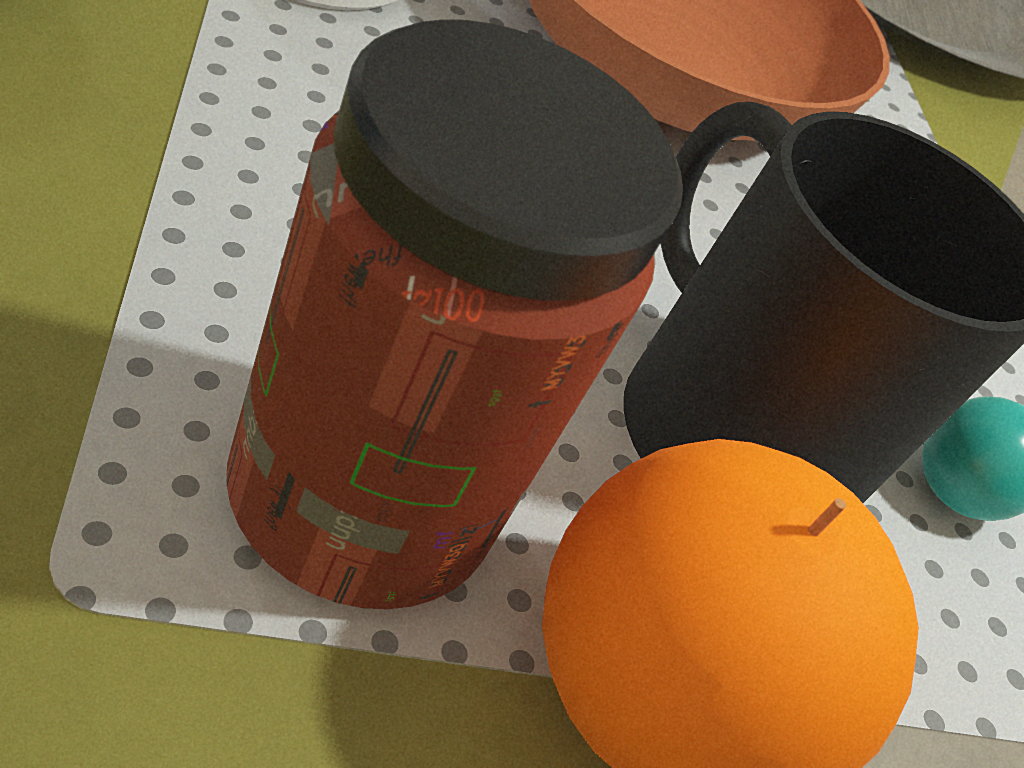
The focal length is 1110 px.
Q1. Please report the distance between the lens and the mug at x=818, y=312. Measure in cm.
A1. approximately 26.9 centimetres

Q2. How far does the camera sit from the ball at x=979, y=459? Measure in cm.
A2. approximately 34.0 centimetres

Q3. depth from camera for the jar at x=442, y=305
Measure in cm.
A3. approximately 19.1 centimetres

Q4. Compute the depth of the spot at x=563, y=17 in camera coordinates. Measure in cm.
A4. approximately 41.1 centimetres

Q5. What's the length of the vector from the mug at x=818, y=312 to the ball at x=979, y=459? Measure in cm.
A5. approximately 10.6 centimetres

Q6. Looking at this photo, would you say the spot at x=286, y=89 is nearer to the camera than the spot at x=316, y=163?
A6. no

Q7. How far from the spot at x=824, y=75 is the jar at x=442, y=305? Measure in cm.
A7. approximately 35.7 centimetres

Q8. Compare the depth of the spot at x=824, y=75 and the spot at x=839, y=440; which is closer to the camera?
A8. the spot at x=839, y=440

